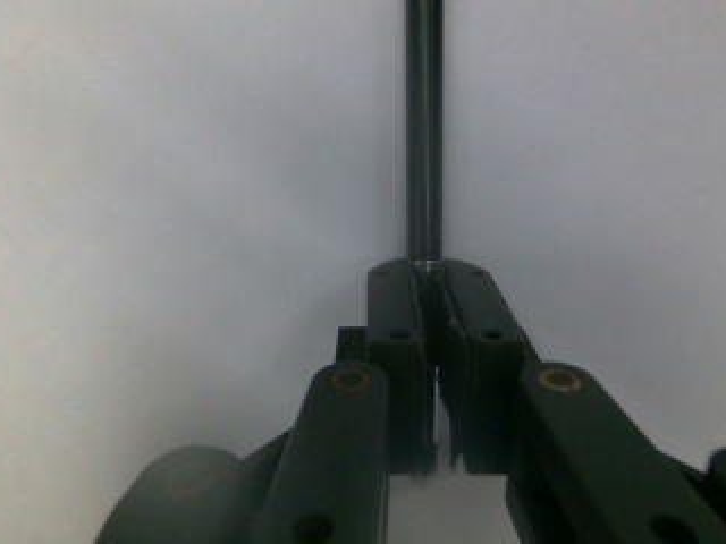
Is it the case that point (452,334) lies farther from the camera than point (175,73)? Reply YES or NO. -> NO
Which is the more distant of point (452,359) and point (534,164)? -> point (534,164)
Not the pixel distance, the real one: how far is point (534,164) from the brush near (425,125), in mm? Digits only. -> 26
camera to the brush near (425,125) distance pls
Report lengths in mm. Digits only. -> 91
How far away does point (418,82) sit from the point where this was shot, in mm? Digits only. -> 93
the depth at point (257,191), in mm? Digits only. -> 106
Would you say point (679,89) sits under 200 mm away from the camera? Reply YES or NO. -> YES
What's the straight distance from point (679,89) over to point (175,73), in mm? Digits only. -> 102
